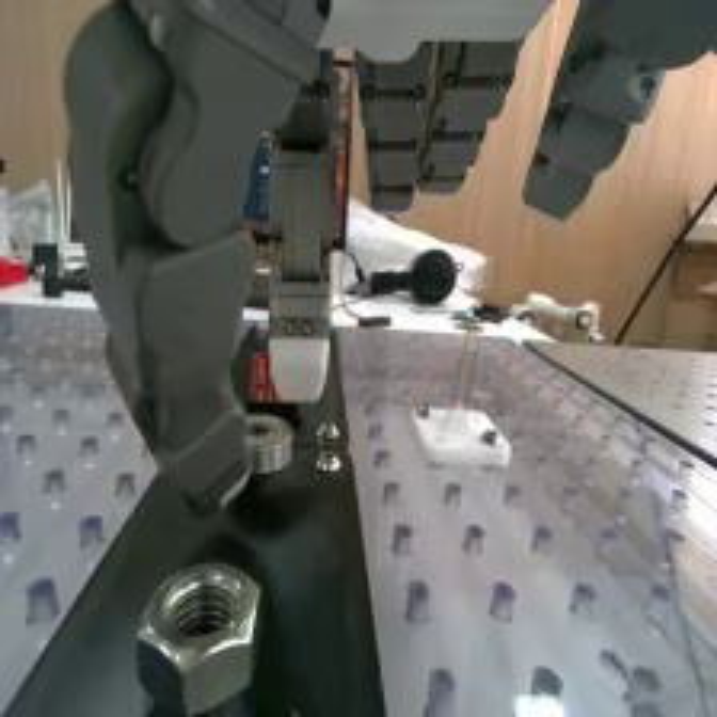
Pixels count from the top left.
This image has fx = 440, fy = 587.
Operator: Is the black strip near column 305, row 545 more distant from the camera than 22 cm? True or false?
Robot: false
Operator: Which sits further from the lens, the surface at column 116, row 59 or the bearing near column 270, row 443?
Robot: The bearing near column 270, row 443 sits farther back.
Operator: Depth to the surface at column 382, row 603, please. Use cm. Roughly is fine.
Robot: Roughly 12 cm.
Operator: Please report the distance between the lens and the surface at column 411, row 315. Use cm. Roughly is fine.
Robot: I'd say 88 cm.
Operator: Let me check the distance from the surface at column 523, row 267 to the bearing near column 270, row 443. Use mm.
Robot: 2646 mm or so.
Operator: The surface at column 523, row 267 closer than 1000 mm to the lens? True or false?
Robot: false
